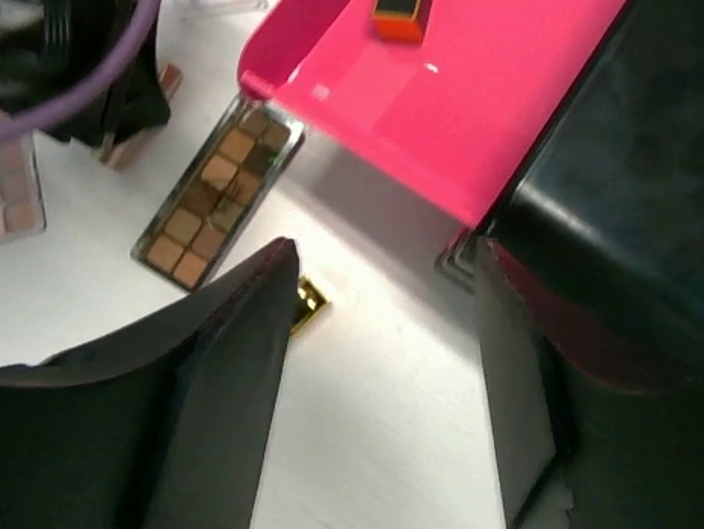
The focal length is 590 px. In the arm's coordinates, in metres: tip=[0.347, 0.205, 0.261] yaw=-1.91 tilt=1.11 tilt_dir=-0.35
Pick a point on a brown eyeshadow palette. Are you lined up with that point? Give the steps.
Brown eyeshadow palette: pixel (253, 141)
Going straight down, the gripper lands at: (388, 293)
Error right in the picture ≈ -0.093 m
Error up in the picture ≈ 0.099 m
Picture right, in the arm's axes = (cos(yaw), sin(yaw)) = (cos(-1.91), sin(-1.91)) = (-0.333, -0.943)
Picture up, in the arm's axes = (-sin(yaw), cos(yaw)) = (0.943, -0.333)
Move = error right * picture right + error up * picture up = -0.093 * (-0.333, -0.943) + 0.099 * (0.943, -0.333) = (0.124, 0.055) m
Target = tip + move = (0.347, 0.205) + (0.124, 0.055) = (0.471, 0.260) m
Length of the move = sqrt(0.124^2 + 0.055^2) = 0.136 m
Lined up (within 0.02 m)? 0.136 >= 0.02, so no
